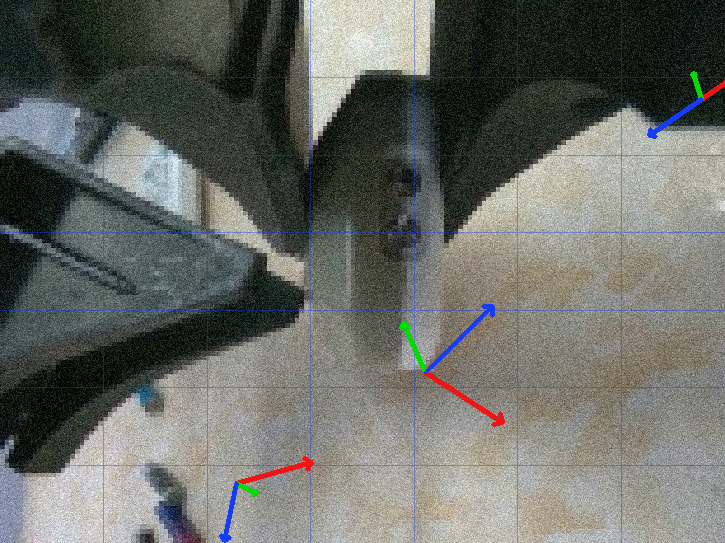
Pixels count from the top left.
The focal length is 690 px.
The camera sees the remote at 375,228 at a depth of 106 mm.
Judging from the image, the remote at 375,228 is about 47 mm long.
